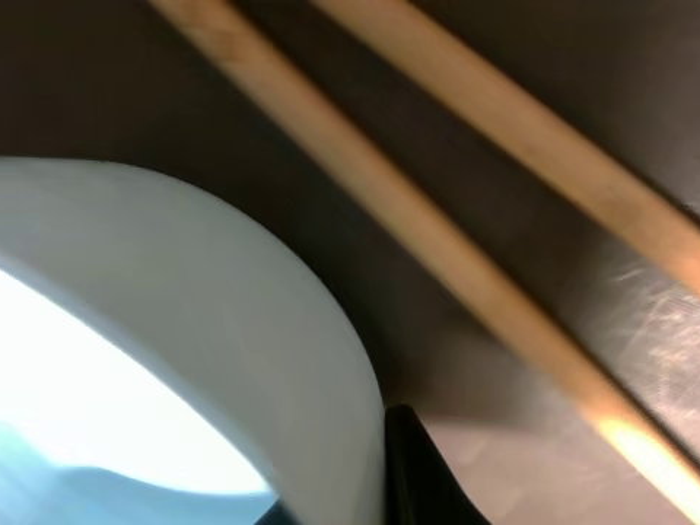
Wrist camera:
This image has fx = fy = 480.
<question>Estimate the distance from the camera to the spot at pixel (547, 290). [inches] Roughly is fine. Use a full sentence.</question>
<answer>Looking through the camera, the spot at pixel (547, 290) is about 3 inches away.</answer>
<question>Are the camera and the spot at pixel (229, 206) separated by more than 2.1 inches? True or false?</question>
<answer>True</answer>
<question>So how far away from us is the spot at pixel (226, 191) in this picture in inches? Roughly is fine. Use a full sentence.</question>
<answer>The spot at pixel (226, 191) is at a depth of 4 inches.</answer>
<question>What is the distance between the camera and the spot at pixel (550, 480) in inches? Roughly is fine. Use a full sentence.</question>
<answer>The image puts the spot at pixel (550, 480) at a depth of 4 inches.</answer>
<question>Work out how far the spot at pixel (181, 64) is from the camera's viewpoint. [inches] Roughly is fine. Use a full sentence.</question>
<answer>The camera sees the spot at pixel (181, 64) at a depth of 3 inches.</answer>
